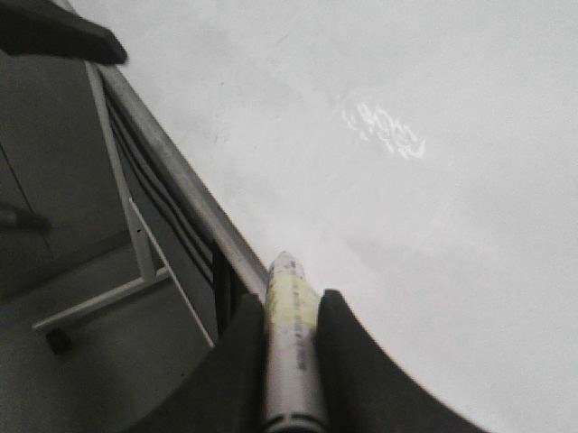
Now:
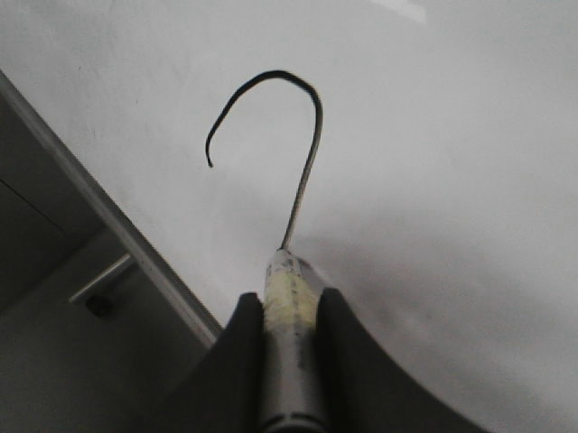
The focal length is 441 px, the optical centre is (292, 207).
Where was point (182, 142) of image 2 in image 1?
[315, 155]
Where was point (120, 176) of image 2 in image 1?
[232, 176]
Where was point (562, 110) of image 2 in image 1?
out of view
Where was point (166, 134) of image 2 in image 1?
[299, 147]
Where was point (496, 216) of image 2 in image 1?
out of view
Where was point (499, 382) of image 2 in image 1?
out of view
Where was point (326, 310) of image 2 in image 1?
on the gripper
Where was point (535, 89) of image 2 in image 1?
out of view
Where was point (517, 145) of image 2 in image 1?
out of view
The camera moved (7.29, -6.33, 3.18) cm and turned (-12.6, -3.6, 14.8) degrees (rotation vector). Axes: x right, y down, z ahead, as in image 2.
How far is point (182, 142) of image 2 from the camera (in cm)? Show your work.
Same point in image 1: (315, 155)
Lens distortion: small
Corrected for the turn = (315, 155) rotated by (12.6, 3.6, -14.8) degrees = (317, 45)
Disparity in x = 317 - 182 = 135 px
Pixels from centre = 317 - 292 = 25 px
Depth = (focal length * move right - pixels from centre * move ahead) / disparity = (441 * 7.29 - 25 * 3.18) / 135 = (3214.89 - 79.5) / 135 = 3135.39 / 135 = 23.2 cm
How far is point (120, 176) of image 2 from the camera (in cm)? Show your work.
Same point in image 1: (232, 176)
Lens distortion: small
Corrected for the turn = (232, 176) rotated by (12.6, 3.6, -14.8) degrees = (239, 91)
Disparity in x = 239 - 120 = 119 px
Pixels from centre = 239 - 292 = -53 px
Depth = (focal length * move right - pixels from centre * move ahead) / disparity = (441 * 7.29 - (-53) * 3.18) / 119 = (3214.89 - (-168.54)) / 119 = 3383.43 / 119 = 28.4 cm
